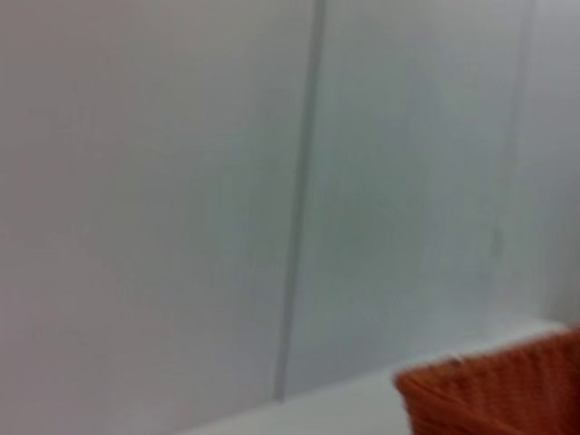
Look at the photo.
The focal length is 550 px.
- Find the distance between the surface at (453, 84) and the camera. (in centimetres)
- 60.3 centimetres.
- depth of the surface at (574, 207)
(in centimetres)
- 84.7 centimetres or so.
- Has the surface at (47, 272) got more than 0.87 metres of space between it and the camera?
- No
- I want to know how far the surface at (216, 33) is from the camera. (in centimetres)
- Approximately 41.4 centimetres.
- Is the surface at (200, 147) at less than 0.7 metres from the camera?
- Yes
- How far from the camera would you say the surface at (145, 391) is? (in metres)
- It's 0.437 metres away.
